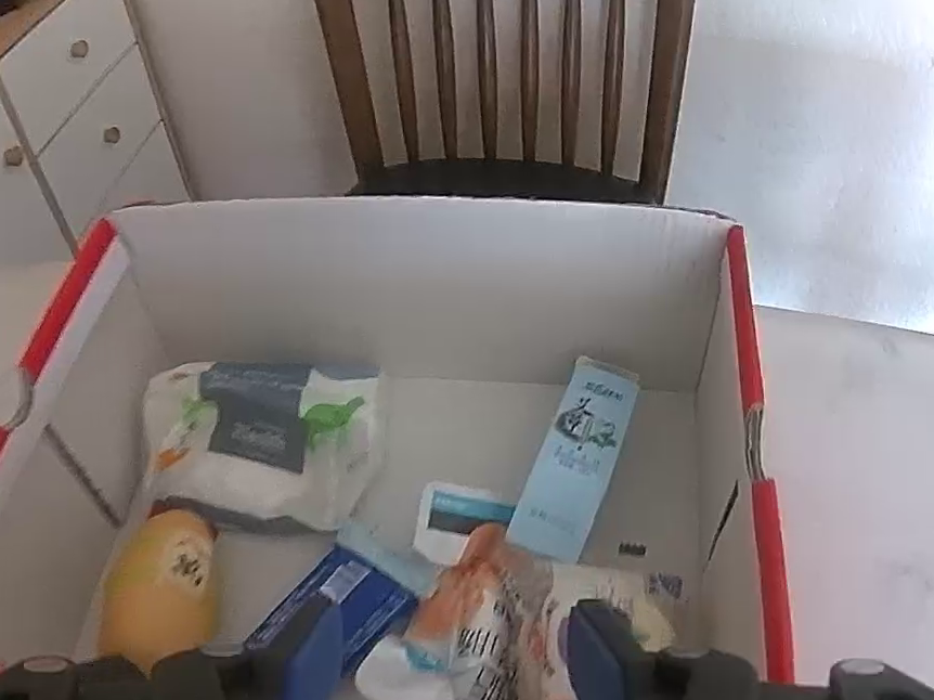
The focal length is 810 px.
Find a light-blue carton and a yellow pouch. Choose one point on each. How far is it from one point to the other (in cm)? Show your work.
Light-blue carton: at (578, 458), depth ≈ 32.1 cm
Yellow pouch: at (159, 588), depth ≈ 29.7 cm
Gap in the image plane ≈ 17.3 cm
Depth gap = 32.1 - 29.7 = 2.4 cm
Straight-line distance = sqrt(gap in the image plane^2 + depth gap^2) = sqrt(17.3^2 + 2.4^2) = 17.5 cm
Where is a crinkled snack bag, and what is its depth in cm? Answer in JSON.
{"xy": [507, 648], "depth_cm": 30.3}
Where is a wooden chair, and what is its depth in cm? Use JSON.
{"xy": [507, 47], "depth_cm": 95.2}
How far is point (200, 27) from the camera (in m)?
0.994
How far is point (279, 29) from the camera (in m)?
0.988
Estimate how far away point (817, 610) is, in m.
0.320
